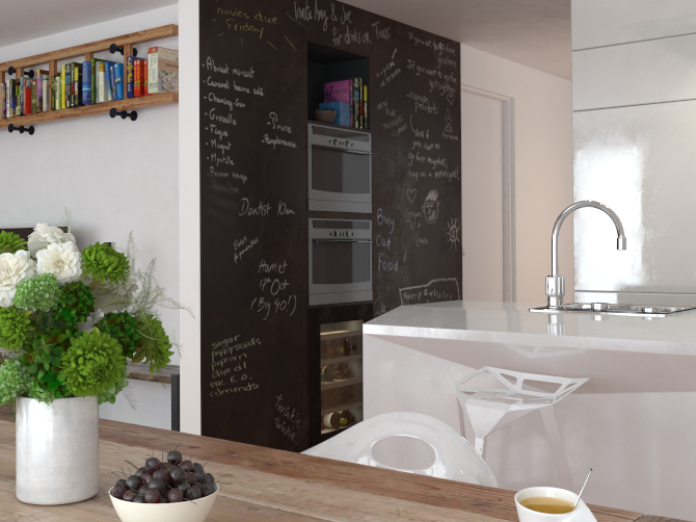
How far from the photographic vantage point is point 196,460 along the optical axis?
5.73 ft

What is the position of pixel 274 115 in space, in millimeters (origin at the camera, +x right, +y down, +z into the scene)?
(-373, -737, 4650)

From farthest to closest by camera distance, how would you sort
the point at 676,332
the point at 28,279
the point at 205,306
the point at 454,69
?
the point at 454,69, the point at 205,306, the point at 676,332, the point at 28,279

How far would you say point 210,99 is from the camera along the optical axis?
14.0ft

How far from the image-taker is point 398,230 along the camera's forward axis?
5.59m

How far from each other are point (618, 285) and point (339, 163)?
1595 millimetres

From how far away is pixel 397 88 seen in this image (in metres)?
5.58

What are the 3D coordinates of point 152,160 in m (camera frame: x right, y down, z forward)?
(-1.12, -0.57, 5.21)

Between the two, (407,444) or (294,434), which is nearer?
(407,444)

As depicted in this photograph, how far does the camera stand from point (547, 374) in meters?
2.89

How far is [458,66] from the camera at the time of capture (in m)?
6.18

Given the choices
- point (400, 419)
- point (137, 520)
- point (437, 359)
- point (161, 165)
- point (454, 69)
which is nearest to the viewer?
point (137, 520)

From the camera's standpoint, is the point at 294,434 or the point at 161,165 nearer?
the point at 294,434

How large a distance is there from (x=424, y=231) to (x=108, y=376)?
4.53 metres

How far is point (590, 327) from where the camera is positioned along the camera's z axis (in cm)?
293

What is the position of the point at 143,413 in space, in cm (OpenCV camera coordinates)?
(-118, 88, 528)

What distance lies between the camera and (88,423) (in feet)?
4.79

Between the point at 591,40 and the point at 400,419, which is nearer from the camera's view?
the point at 400,419

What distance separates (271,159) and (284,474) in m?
3.13

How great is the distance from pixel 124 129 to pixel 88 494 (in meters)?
4.15

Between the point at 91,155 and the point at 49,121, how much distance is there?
0.35 m

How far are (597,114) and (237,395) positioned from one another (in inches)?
89.4

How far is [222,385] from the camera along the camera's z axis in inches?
171
